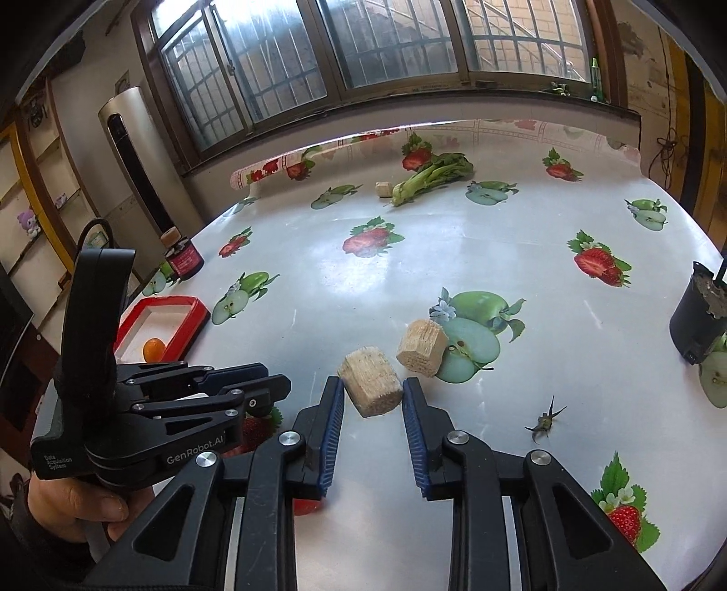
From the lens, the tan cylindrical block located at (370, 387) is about 0.121 meters away.
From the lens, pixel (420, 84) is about 0.937 meters away.
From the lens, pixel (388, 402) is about 0.125 meters away.
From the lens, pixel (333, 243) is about 0.344 meters away.
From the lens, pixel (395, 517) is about 0.129 meters away.
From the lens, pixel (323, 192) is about 0.497 meters away.
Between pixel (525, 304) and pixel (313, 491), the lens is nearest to pixel (313, 491).
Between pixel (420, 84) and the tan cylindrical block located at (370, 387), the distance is 1.358 meters.
